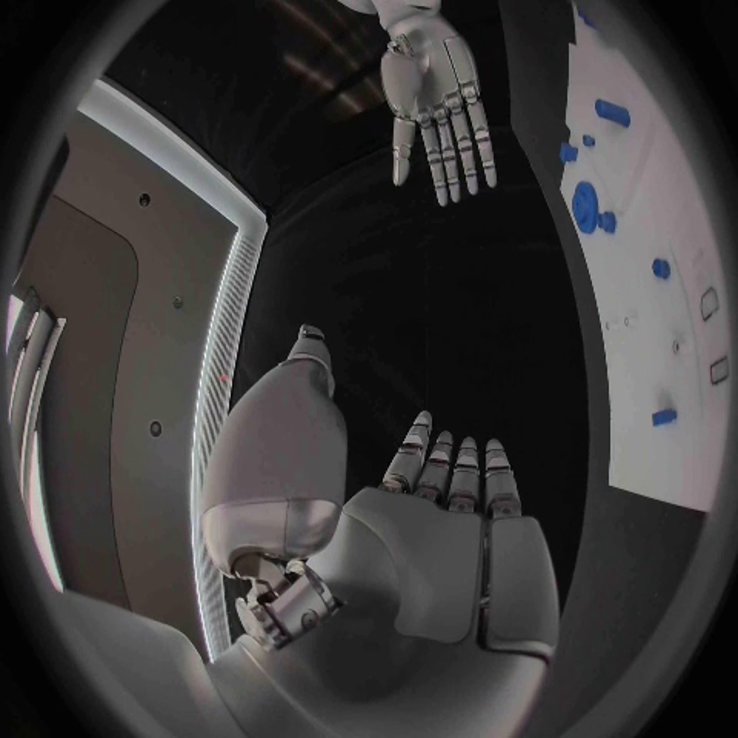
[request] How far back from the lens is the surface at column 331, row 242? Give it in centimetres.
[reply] about 83.8 centimetres
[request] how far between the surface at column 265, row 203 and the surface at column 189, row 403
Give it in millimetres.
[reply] about 1186 millimetres
